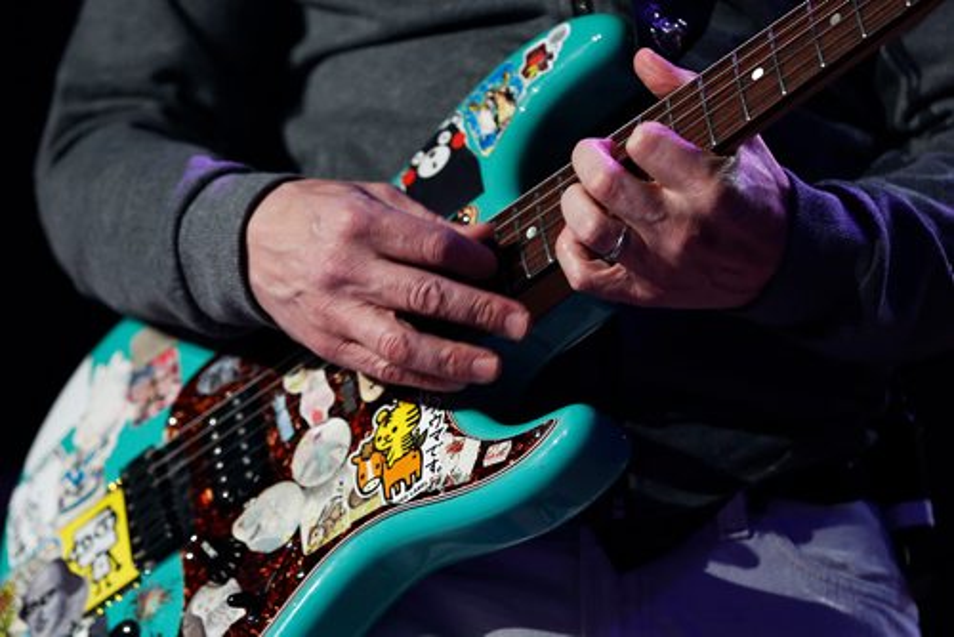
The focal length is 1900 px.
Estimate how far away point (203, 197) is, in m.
1.16
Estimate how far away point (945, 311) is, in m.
1.06
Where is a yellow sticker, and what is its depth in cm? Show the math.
Pixel: (102, 548)
Endpoints: (98, 605), (111, 489)
Apparent size = √((111 - 98)² + (605 - 489)²) = 117 px
True size ≈ 7.3 cm
Distance from the camera = focal length × true size / apparent size = 1900 × 7.3 / 117 = 118.5 cm
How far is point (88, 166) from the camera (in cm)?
128.0
